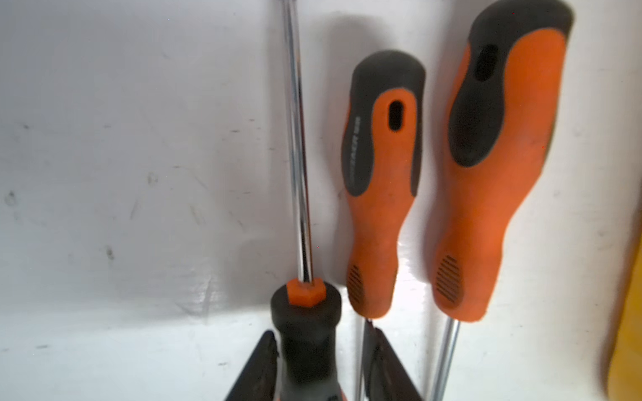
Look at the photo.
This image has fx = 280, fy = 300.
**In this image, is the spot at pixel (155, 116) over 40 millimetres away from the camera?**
yes

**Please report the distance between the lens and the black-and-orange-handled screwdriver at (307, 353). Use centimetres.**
9.4 centimetres

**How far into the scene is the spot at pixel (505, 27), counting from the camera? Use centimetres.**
7.5 centimetres

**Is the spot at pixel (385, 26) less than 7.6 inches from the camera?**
yes

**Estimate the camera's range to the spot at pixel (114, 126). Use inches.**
3.5 inches

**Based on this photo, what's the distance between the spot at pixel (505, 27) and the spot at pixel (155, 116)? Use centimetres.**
10.6 centimetres

